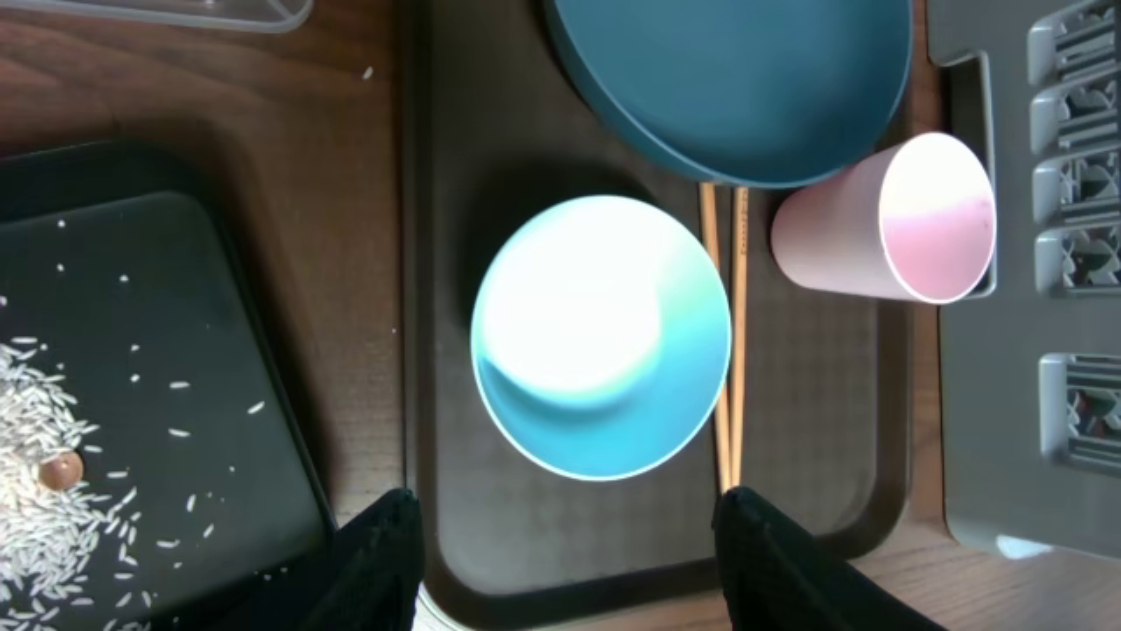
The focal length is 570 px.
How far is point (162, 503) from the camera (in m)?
0.224
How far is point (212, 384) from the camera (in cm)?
23.0
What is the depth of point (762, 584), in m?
0.076
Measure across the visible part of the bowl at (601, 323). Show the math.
Real span ≈ 12.0 cm
Opposite edges: (600, 197), (600, 479)
Apparent span = 479 - 197 = 282 px
